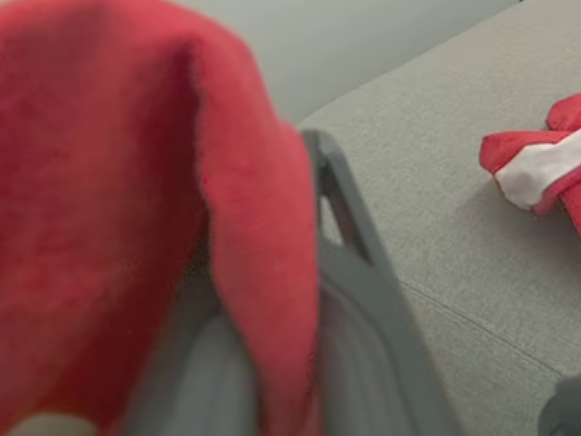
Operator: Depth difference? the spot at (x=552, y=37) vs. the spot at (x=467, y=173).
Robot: 21.3 centimetres
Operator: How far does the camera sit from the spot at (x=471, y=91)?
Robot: 66.3 centimetres
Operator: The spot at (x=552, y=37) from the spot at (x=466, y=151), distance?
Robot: 28.2 centimetres
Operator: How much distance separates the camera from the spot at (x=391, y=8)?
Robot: 116.1 centimetres
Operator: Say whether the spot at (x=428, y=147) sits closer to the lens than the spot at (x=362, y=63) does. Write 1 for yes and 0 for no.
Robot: 1
